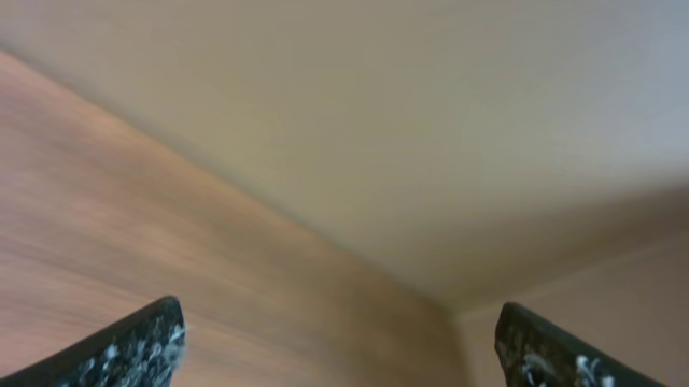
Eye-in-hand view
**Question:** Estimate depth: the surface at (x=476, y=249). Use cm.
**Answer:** 79.0 centimeters

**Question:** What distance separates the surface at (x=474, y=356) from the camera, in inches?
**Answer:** 35.8 inches

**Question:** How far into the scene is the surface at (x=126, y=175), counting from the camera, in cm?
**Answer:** 47.1 centimeters

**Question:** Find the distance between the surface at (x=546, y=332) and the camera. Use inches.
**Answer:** 2.9 inches

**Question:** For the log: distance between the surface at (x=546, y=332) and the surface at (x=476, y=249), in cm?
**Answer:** 76.5 centimeters

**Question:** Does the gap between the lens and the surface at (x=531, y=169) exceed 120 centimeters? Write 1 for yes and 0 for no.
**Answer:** 0

